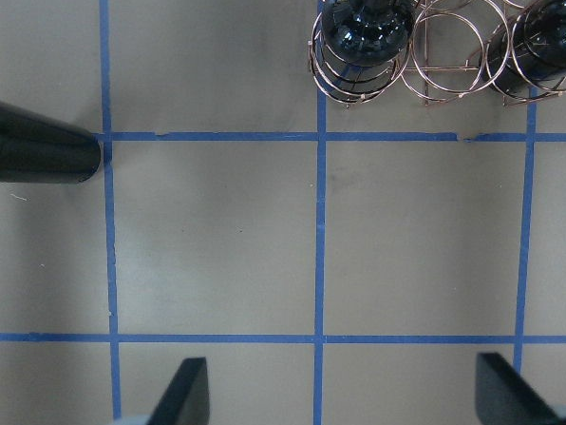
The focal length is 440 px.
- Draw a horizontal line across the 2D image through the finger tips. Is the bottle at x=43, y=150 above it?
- Yes
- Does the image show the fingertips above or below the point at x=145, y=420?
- Above
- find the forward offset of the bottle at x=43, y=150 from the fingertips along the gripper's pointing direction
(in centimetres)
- 23.0 centimeters
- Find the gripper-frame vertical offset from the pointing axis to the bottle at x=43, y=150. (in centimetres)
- Up 7.8 centimeters
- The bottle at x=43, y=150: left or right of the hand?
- Left
